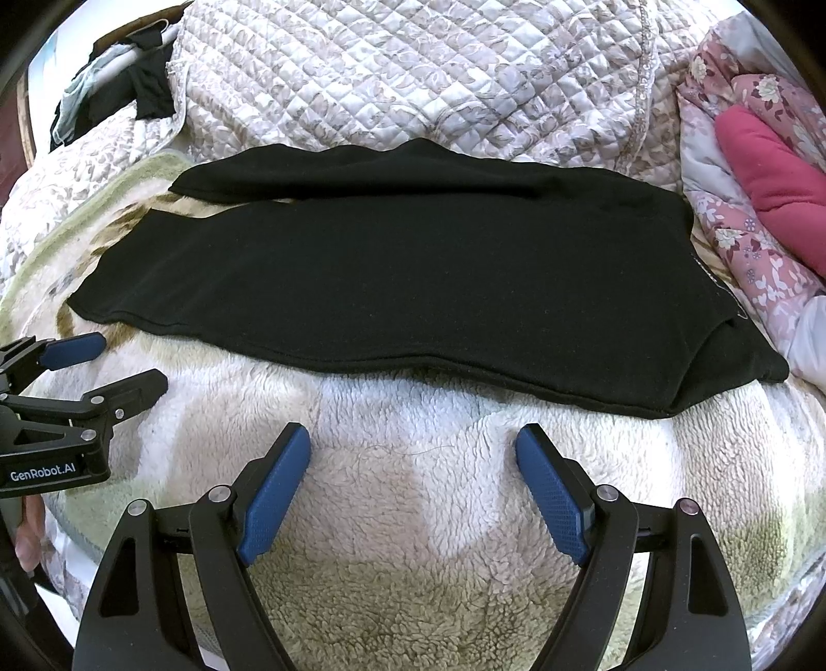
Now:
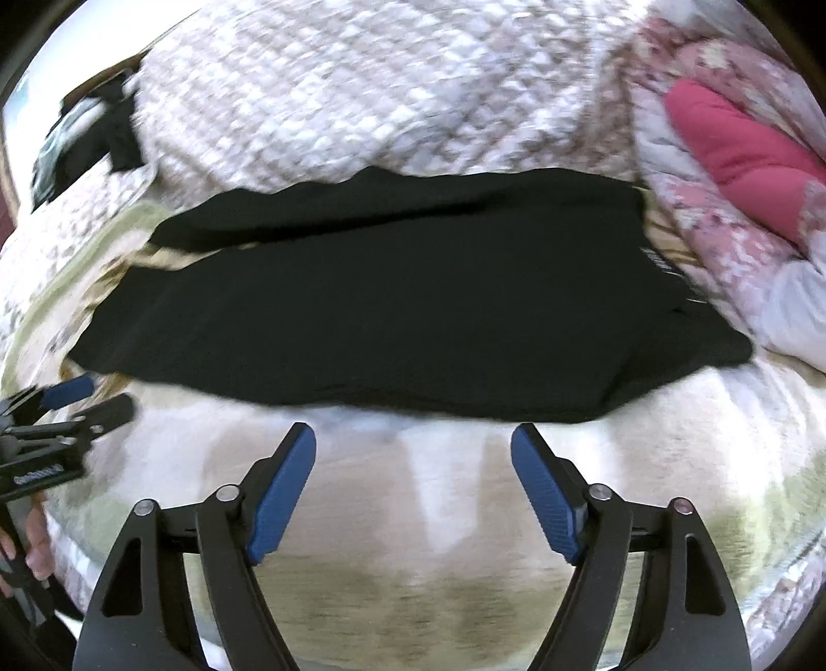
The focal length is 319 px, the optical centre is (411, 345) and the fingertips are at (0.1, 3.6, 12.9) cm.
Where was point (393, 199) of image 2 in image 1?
[442, 172]
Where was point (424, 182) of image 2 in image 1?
[474, 162]
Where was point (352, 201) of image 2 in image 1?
[398, 168]
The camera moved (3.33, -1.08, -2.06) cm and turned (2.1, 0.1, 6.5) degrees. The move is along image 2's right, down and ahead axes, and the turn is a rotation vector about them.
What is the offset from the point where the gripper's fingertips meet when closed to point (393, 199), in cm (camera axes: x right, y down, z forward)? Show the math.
Same point in image 1: (442, 172)
Lens distortion: too large to triangulate
Depth ≈ 26.8 cm
Right of the camera ≈ -1.6 cm
Down from the camera ≈ -13.3 cm
Offset = (right, down, depth) − fingertips = (-1.6, -13.3, 26.8) − (0.1, 3.6, 12.9) = (-1.7, -16.9, 13.9) cm
Between the fingers? no
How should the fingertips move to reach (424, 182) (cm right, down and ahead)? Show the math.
Same point in image 1: (474, 162)
Lens distortion: too large to triangulate
Depth ≈ 29.3 cm
Right of the camera ≈ 1.3 cm
Down from the camera ≈ -16.6 cm
Offset = (right, down, depth) − fingertips = (1.3, -16.6, 29.3) − (0.1, 3.6, 12.9) = (1.2, -20.2, 16.4) cm
Between the fingers? no
